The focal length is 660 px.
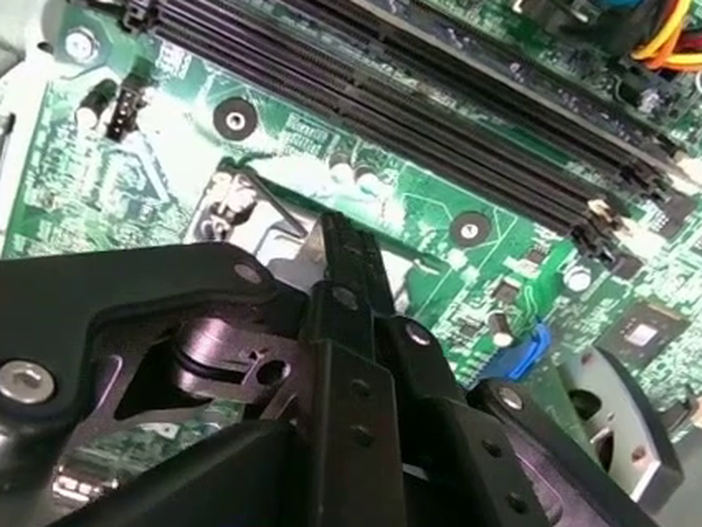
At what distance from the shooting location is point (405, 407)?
11.0 centimetres

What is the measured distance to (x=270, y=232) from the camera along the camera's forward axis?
191 mm

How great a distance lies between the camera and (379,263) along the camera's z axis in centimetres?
15.3

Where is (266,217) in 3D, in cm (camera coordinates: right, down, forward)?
(-2.5, -1.3, 19.0)

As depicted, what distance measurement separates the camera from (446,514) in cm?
8.8

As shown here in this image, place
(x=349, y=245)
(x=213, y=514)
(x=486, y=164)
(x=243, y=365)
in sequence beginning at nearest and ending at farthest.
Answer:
(x=213, y=514), (x=243, y=365), (x=349, y=245), (x=486, y=164)

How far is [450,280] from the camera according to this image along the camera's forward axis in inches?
8.18

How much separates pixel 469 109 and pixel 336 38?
0.040 meters

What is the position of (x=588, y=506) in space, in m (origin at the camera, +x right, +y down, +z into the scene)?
(0.037, 0.038, 0.104)

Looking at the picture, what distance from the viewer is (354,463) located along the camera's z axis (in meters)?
0.077

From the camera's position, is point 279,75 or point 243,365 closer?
point 243,365

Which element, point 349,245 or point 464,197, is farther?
point 464,197

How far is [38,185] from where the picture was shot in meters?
0.185

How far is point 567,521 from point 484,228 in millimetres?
106

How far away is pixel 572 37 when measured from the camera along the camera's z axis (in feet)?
0.486

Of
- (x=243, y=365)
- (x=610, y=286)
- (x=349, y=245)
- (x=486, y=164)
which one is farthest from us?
(x=610, y=286)

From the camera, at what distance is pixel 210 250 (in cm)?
11.4

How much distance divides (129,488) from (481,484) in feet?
0.148

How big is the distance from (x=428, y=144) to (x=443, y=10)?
3.3 cm

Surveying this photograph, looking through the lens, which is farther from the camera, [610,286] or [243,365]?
[610,286]

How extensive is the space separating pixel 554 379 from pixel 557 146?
0.220ft

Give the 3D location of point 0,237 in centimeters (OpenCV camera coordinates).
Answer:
(-11.2, -0.9, 20.1)

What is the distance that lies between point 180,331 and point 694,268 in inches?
6.58
